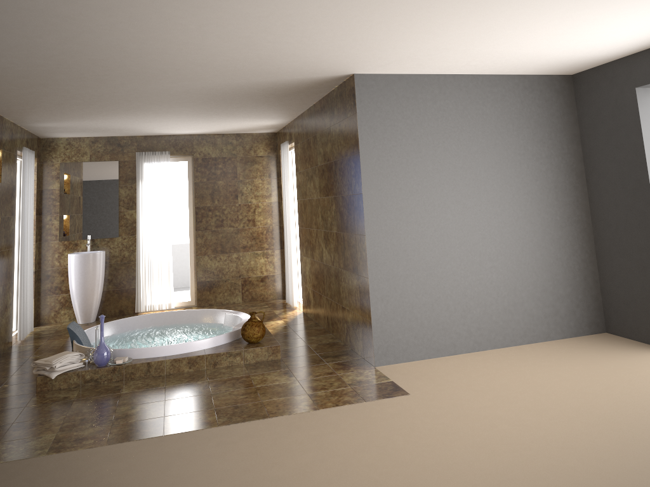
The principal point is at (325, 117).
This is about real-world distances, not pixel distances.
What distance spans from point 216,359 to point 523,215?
10.1ft

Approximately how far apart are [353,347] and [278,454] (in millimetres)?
2094

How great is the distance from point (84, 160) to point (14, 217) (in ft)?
5.13

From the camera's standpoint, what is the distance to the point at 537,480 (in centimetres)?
261

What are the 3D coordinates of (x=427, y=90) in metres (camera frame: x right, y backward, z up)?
(0.95, -5.10, 0.25)

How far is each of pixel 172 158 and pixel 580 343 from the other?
5.78 meters

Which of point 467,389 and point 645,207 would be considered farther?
point 645,207

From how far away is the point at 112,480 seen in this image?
9.44 ft

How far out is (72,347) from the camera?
17.3 feet

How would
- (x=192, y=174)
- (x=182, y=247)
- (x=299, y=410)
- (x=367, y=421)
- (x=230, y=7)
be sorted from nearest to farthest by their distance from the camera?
1. (x=230, y=7)
2. (x=367, y=421)
3. (x=299, y=410)
4. (x=192, y=174)
5. (x=182, y=247)

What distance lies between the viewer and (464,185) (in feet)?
16.5

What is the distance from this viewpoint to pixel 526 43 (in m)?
4.27

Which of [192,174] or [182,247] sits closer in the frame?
[192,174]

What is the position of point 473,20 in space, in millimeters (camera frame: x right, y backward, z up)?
(980, -3627, 641)

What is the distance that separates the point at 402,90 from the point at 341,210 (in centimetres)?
132

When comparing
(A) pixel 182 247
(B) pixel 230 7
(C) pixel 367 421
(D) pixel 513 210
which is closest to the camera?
(B) pixel 230 7

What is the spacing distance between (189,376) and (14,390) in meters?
1.41

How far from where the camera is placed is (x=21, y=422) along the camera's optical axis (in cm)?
379

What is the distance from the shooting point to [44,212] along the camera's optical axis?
7.51 metres

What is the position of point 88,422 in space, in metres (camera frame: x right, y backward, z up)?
(-1.60, -3.71, -2.06)

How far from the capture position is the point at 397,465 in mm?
2853

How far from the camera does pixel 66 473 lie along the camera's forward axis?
118 inches

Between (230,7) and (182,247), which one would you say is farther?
(182,247)
